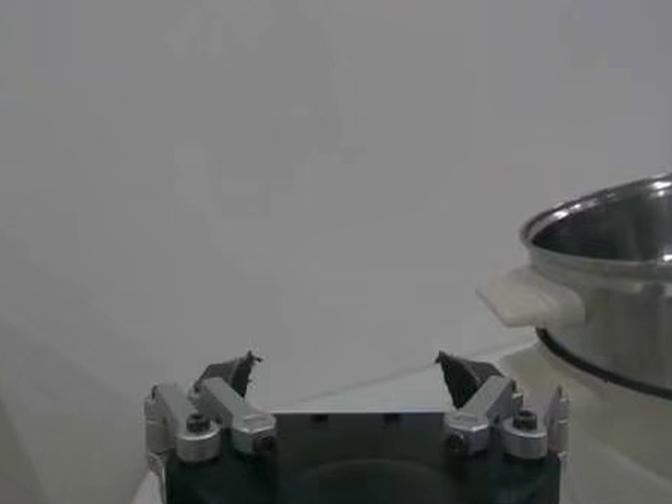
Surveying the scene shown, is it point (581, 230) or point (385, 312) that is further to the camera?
point (385, 312)

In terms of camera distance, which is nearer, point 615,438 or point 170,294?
point 615,438

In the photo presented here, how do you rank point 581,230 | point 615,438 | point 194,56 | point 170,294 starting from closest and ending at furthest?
1. point 615,438
2. point 581,230
3. point 194,56
4. point 170,294

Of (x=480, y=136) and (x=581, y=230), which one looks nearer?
(x=581, y=230)

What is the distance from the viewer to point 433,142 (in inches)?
25.05

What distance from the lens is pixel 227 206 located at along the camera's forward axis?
0.625m

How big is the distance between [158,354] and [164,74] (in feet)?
1.175

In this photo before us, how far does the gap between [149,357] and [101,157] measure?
0.267 m

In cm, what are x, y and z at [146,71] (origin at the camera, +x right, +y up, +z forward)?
(-22.7, 21.5, 58.1)

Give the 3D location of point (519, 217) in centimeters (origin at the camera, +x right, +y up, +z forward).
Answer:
(24.6, 4.6, 67.1)

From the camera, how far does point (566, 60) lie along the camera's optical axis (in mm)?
634

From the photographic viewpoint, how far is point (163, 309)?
64.4cm

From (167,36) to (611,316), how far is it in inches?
21.44

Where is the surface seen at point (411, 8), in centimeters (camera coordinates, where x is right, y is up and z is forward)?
(9.1, 29.5, 60.0)

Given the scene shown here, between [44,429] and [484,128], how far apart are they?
2.353 feet

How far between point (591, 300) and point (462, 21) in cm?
44.7

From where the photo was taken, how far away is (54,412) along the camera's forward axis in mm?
660

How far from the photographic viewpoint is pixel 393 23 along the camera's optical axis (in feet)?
1.974

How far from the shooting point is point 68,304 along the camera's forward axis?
0.630 meters

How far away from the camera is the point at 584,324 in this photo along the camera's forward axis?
0.988ft

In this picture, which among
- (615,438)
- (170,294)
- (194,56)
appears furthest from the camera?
(170,294)

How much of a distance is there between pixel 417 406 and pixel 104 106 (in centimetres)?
52.4

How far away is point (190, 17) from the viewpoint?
574mm
